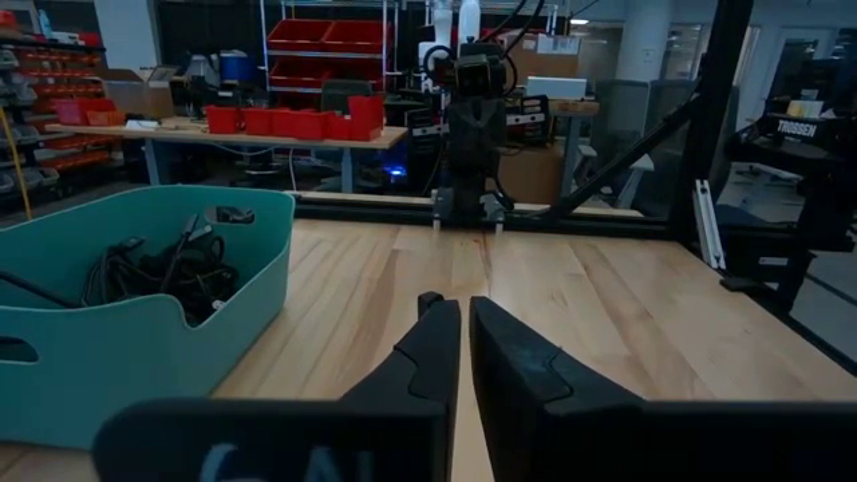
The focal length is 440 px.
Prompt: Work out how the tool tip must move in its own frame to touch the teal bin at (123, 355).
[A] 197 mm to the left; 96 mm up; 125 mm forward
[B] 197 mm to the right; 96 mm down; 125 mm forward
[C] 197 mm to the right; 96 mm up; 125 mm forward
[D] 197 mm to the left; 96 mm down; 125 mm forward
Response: [D]

